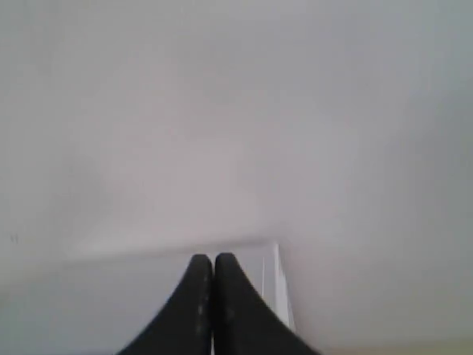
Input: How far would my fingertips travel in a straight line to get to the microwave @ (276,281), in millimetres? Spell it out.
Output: Four hundred millimetres.
